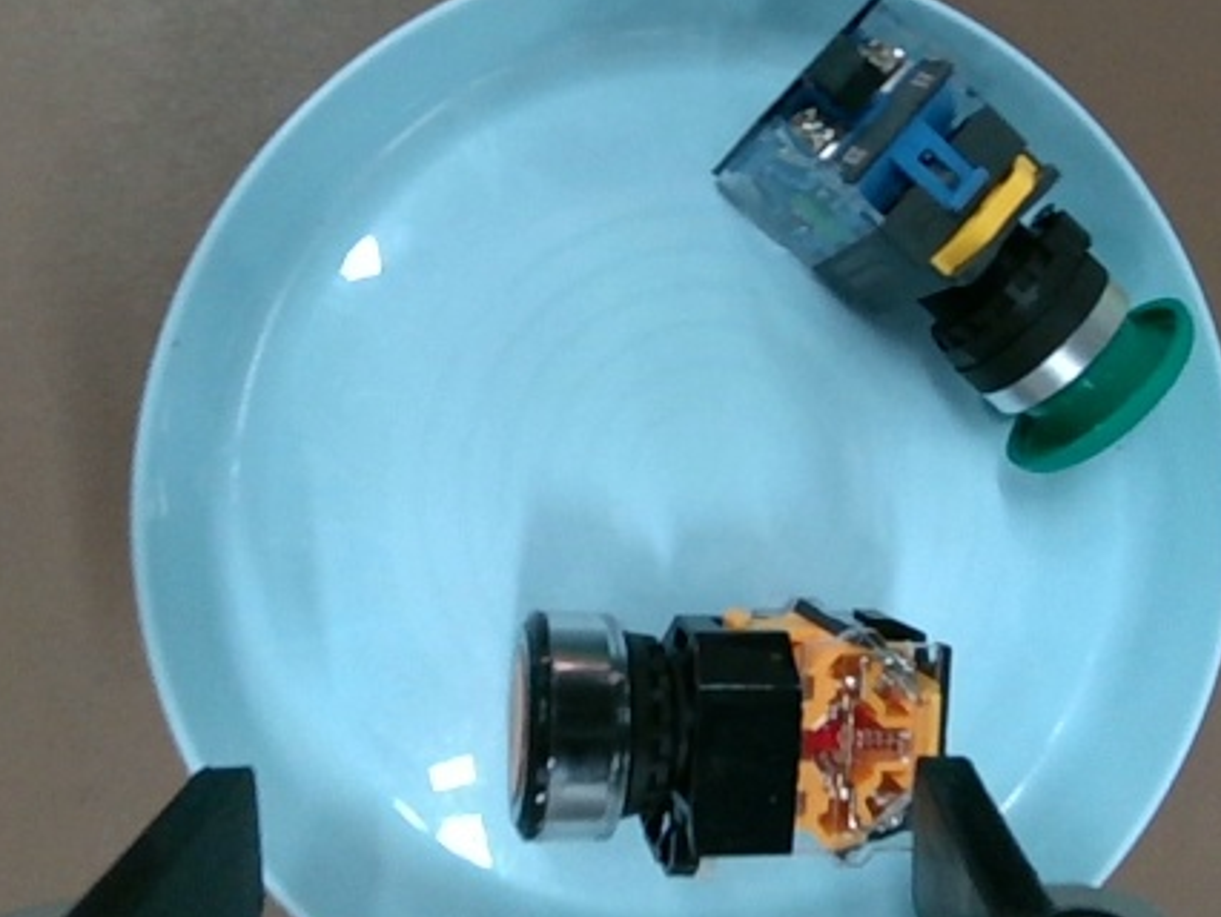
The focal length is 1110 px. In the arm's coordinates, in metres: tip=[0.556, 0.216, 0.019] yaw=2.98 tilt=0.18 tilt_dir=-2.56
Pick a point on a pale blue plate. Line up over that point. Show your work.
Pale blue plate: at (485, 371)
Going straight down, the gripper lands at: (592, 787)
Offset right in the picture: about -0.016 m
Offset up in the picture: about 0.063 m
Picture right, in the arm's axes = (cos(yaw), sin(yaw)) = (cos(2.98), sin(2.98)) = (-0.987, 0.161)
Picture up, in the arm's axes = (-sin(yaw), cos(yaw)) = (-0.161, -0.987)
Move = offset right * picture right + offset up * picture up = -0.016 * (-0.987, 0.161) + 0.063 * (-0.161, -0.987) = (0.006, -0.065) m
Goal = tip + move = (0.556, 0.216) + (0.006, -0.065) = (0.562, 0.151) m
Distance to move = sqrt(0.006^2 + (-0.065)^2) = 0.065 m
Lined up to begin with (within 0.02 m)? 0.065 >= 0.02, so no
